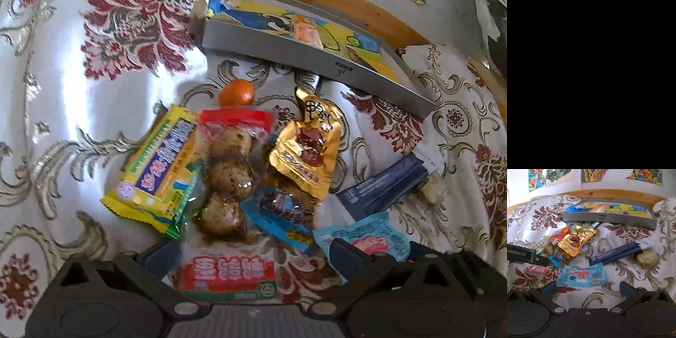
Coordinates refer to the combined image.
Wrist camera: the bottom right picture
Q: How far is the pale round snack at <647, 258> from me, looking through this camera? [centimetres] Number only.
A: 18.8
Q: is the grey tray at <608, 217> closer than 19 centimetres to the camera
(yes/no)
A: No
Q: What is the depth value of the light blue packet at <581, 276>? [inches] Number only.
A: 6.9
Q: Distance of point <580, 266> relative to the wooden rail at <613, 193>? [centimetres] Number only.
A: 45.7
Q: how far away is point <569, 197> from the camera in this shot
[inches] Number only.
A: 17.8
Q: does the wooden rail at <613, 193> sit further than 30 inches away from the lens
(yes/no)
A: No
